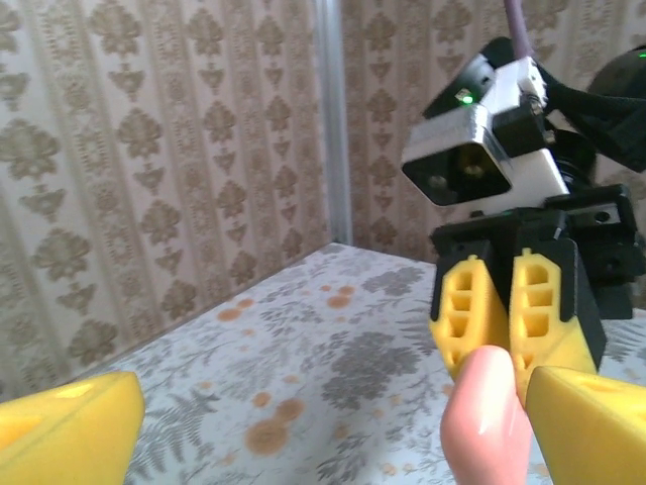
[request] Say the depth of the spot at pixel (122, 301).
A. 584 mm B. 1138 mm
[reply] A
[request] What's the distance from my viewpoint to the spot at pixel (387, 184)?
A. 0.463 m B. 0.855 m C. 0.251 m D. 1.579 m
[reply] B
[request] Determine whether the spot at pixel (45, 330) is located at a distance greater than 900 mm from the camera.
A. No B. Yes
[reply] A
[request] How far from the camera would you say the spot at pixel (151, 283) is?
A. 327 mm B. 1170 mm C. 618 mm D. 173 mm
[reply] C
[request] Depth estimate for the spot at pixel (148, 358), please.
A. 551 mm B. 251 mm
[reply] A
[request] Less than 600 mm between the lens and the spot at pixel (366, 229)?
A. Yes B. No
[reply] B
